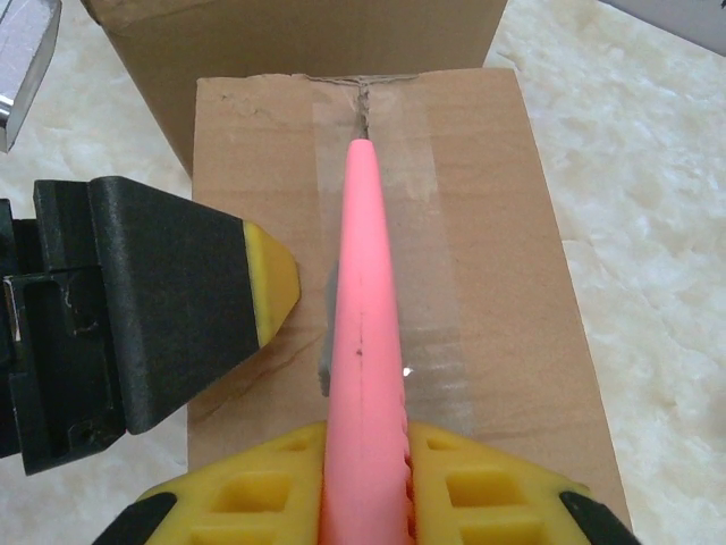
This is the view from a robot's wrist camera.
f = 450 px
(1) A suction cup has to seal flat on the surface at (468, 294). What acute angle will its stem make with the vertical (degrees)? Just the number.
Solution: 1
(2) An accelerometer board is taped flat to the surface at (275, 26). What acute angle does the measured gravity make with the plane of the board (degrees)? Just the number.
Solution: 2
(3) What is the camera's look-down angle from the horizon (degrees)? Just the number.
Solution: 71
